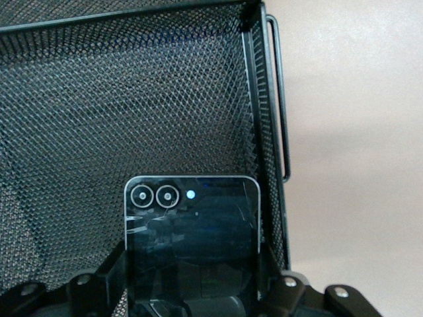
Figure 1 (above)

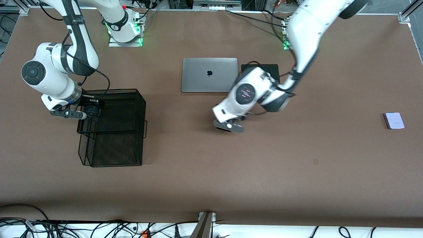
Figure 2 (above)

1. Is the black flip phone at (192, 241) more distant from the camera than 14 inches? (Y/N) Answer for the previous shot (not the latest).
N.
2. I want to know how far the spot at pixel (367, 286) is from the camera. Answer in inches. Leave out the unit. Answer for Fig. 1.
12.7
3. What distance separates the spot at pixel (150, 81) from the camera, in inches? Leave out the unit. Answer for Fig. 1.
9.8
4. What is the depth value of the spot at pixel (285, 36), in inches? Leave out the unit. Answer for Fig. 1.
9.9
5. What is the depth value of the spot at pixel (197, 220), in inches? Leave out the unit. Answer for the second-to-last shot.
5.7
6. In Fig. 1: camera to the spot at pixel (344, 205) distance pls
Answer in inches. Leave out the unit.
11.7
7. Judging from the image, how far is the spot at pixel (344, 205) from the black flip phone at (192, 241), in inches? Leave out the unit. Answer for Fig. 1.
8.8
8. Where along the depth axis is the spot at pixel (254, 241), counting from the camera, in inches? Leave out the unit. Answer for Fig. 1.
5.7
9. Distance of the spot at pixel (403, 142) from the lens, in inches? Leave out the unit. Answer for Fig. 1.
11.1
